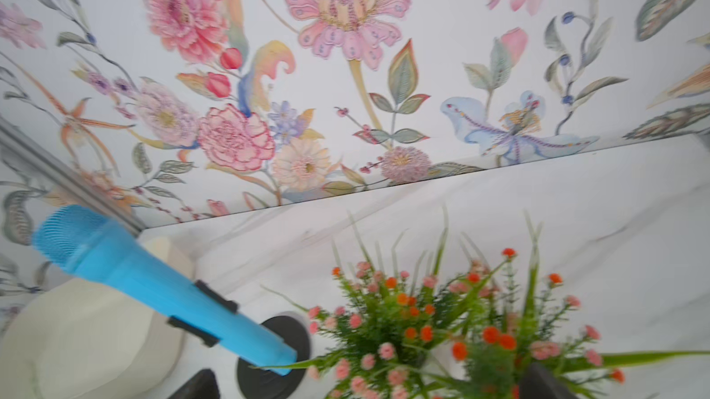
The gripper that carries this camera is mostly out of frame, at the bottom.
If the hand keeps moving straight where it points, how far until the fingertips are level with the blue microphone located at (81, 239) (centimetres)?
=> 13 cm
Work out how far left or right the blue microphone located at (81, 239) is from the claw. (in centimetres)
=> 21 cm left
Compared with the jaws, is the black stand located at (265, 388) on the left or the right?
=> left
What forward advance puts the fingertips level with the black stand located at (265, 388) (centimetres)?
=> 19 cm
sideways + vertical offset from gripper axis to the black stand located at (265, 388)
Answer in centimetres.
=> 13 cm left, 27 cm down
